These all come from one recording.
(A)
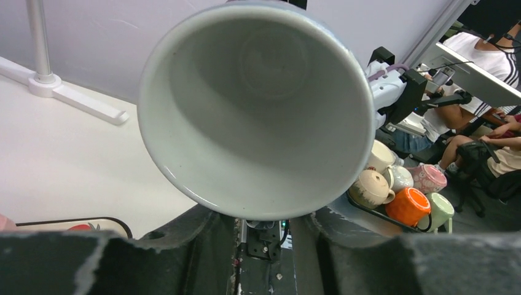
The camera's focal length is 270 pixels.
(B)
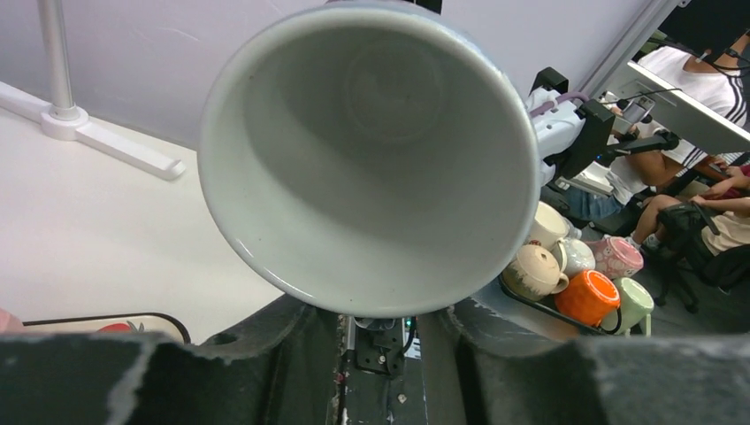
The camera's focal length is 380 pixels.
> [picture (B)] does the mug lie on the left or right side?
right
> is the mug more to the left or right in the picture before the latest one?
right
